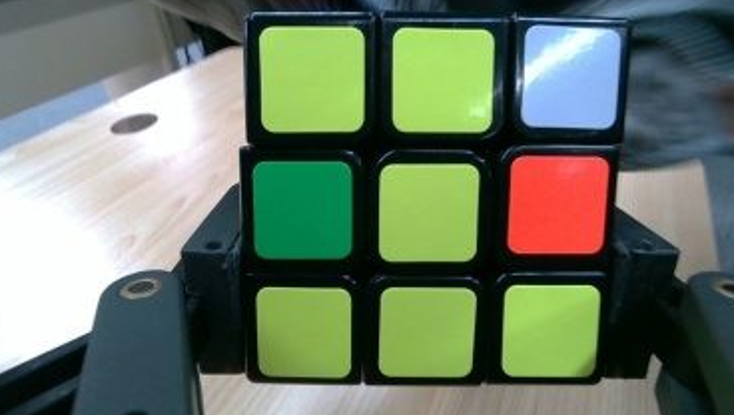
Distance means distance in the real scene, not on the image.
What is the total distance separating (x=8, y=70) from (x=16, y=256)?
54.18 inches

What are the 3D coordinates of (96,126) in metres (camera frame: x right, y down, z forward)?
(-0.293, -0.088, 0.460)

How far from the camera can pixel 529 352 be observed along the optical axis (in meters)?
0.077

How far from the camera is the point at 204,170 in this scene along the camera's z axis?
369 millimetres

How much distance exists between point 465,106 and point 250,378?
0.204 feet

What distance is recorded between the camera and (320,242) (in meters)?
0.076

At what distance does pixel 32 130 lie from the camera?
1.380 meters

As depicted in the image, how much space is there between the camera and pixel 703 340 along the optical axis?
0.199 ft

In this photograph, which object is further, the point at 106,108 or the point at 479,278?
the point at 106,108

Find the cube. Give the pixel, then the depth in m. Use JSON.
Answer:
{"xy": [431, 198], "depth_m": 0.073}

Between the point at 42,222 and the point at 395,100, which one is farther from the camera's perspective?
the point at 42,222

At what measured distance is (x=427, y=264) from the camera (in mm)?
76

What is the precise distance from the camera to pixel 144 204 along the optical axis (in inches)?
13.18

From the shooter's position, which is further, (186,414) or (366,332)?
(366,332)

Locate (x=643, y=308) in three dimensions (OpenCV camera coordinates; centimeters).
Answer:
(4.8, 1.7, 7.5)

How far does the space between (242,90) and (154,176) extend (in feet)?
0.614

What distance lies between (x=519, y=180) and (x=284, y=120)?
4.0 cm

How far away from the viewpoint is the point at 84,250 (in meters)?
0.294
